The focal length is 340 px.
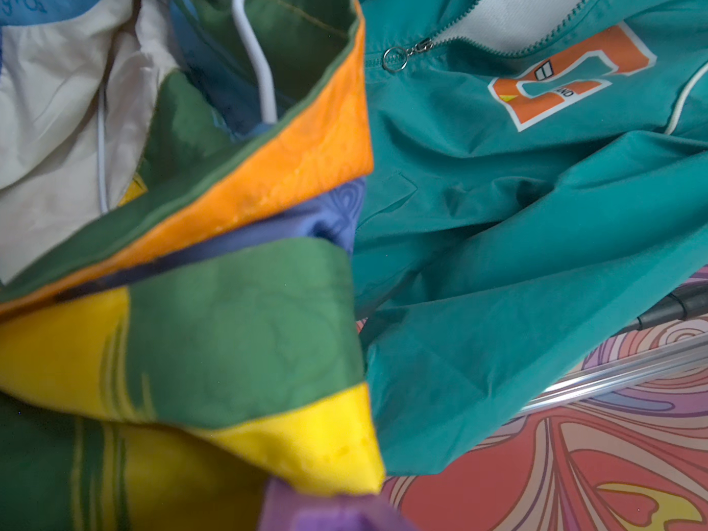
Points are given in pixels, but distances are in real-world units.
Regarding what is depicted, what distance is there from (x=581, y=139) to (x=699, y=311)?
0.331 meters

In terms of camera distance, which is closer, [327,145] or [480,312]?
[327,145]

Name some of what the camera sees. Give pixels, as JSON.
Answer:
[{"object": "white wire hanger", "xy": [251, 38]}]

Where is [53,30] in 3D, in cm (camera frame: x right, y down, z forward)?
(-13.5, -9.9, 13.7)

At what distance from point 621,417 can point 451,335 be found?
687mm

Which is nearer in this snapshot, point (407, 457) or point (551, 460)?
point (407, 457)

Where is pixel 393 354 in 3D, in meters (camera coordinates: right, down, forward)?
(0.021, 0.047, 0.204)

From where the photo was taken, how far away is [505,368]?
184 millimetres

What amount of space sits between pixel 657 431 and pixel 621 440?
0.182ft

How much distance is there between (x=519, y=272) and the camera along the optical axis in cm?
21.8

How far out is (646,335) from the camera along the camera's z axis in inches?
29.73

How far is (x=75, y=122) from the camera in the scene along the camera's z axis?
151 mm

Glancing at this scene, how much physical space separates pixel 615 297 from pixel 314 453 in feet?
0.591

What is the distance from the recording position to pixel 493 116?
25.1 cm

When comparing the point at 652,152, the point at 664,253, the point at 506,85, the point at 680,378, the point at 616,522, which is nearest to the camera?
the point at 664,253

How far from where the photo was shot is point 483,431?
0.598 ft

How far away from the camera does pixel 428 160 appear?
0.265m

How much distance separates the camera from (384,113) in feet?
0.855
